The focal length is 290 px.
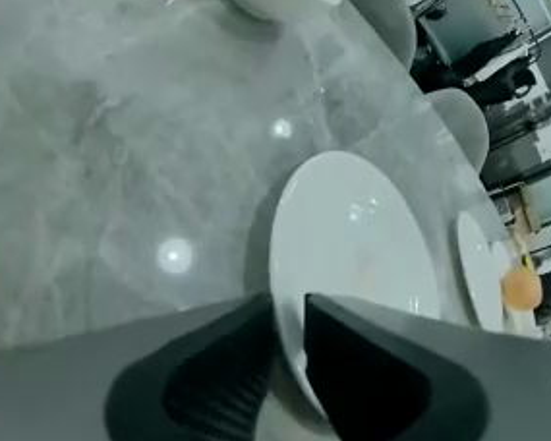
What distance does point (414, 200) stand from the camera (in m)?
0.258

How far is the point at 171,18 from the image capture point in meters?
0.119

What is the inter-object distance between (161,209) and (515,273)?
19.29 inches

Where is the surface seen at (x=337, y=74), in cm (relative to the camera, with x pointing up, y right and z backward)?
(12.5, 5.5, -22.7)

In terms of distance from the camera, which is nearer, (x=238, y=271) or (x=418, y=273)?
(x=238, y=271)

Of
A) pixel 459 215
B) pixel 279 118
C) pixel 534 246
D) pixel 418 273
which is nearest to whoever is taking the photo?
pixel 279 118

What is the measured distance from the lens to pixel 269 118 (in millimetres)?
149

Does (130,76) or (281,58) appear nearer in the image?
(130,76)

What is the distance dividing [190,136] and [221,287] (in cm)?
6.1

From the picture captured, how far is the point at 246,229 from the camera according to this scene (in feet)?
0.398

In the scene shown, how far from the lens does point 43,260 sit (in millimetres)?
70

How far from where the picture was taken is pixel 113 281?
8.3 cm

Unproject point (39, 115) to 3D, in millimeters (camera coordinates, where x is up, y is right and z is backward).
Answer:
(30, -77, -74)

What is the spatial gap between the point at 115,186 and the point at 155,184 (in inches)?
0.57

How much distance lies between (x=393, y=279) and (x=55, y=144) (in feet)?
0.614

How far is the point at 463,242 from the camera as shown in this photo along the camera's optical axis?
0.331 m

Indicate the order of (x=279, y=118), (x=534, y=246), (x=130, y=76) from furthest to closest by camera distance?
1. (x=534, y=246)
2. (x=279, y=118)
3. (x=130, y=76)

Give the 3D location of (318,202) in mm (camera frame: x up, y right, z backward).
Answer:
(9, 22, -153)

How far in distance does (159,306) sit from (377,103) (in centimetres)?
27.5

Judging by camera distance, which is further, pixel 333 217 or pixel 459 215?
pixel 459 215

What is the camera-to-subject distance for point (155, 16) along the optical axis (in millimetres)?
113

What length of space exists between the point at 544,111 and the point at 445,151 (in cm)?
355.8

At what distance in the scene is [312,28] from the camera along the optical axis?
0.741 feet
